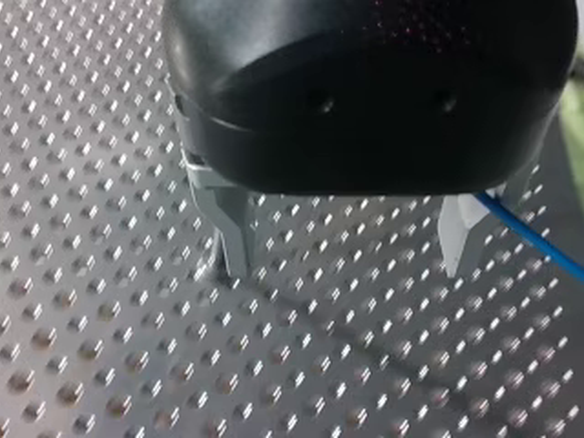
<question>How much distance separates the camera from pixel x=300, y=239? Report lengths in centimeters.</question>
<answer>30.5 centimeters</answer>
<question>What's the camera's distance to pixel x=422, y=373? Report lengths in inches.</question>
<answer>10.5 inches</answer>
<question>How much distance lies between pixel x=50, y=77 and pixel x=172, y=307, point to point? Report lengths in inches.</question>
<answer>6.9 inches</answer>
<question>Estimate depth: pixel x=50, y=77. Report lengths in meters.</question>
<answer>0.344 meters</answer>
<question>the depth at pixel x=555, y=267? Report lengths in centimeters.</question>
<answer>33.3 centimeters</answer>
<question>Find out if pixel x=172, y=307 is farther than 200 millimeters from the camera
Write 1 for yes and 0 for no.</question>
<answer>1</answer>
